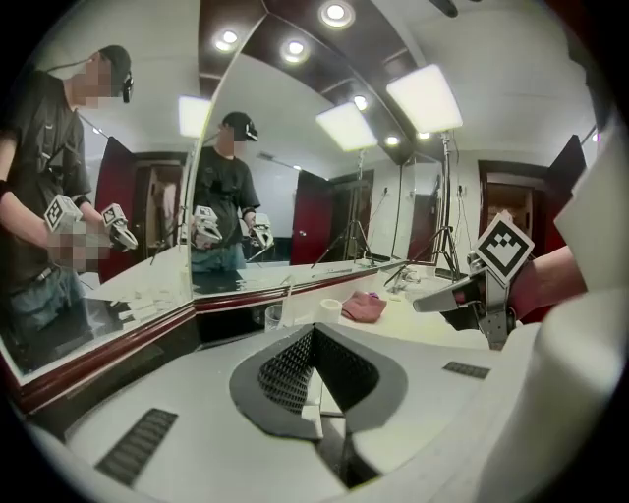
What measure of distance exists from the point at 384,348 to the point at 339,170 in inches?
98.38

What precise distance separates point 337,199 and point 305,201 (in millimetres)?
604

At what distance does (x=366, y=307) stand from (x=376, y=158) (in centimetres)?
187.0

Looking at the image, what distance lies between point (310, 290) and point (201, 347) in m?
0.353

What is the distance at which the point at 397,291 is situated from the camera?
81.5 centimetres

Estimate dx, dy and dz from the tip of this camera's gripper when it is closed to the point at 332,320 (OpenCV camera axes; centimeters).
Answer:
(5.5, 15.0, 28.0)

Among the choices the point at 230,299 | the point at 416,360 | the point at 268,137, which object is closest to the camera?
the point at 416,360

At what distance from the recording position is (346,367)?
0.069 metres

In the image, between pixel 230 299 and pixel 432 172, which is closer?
pixel 230 299

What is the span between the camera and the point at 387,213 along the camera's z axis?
5.254 feet

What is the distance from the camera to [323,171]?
2208 millimetres

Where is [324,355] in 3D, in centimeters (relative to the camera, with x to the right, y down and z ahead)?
(1.0, 7.2, 8.7)

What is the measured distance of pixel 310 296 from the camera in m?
0.487

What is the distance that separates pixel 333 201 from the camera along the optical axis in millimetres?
2288

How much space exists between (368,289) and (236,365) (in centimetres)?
79.3

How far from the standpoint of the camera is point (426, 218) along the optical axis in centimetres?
125.2

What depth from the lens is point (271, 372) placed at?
0.061m

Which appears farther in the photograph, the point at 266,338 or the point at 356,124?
the point at 356,124

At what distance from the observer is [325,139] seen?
1.469 meters

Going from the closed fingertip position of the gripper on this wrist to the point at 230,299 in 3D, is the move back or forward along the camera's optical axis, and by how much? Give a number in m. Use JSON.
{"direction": "forward", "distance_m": 0.214}

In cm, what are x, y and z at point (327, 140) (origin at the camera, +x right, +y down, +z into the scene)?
(20.2, -124.5, 148.3)

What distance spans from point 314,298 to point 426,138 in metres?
1.470

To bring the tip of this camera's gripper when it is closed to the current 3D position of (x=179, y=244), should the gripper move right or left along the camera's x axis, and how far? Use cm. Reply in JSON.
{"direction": "left", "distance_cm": 26.6}

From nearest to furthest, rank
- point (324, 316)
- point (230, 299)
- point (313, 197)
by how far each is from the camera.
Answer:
point (230, 299) < point (324, 316) < point (313, 197)

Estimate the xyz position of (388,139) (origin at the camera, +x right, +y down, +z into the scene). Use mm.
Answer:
(685, -960, 1030)

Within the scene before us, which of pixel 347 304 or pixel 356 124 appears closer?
pixel 347 304

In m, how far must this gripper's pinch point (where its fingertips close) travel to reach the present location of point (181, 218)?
0.313
